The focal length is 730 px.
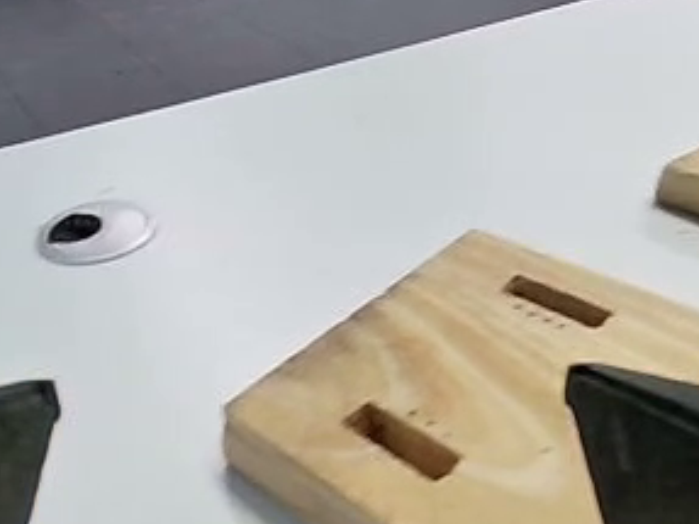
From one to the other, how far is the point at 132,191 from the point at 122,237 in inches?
1.85

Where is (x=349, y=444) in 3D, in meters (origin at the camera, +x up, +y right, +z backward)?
(-0.053, 0.000, -0.209)

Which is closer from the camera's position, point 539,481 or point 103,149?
point 539,481

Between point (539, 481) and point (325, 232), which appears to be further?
point (325, 232)

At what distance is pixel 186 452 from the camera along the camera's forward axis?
0.242m

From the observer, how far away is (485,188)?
0.401 meters

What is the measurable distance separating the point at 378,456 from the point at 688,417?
0.138 metres

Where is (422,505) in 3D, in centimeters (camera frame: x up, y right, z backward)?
(-6.4, 1.9, -19.0)

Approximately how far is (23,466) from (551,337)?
19.8cm

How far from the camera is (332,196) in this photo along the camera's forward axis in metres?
0.399

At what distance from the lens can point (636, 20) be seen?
585 millimetres

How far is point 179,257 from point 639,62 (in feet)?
1.110

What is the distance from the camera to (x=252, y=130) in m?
0.455

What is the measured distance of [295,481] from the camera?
209mm

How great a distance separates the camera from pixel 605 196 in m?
0.392

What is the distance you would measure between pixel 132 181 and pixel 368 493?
0.880 ft

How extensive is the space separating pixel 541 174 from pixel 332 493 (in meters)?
0.261

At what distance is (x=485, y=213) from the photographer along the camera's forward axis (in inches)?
15.06

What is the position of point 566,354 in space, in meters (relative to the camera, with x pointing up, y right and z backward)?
(-0.030, 0.068, -0.243)

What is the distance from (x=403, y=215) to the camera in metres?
0.382
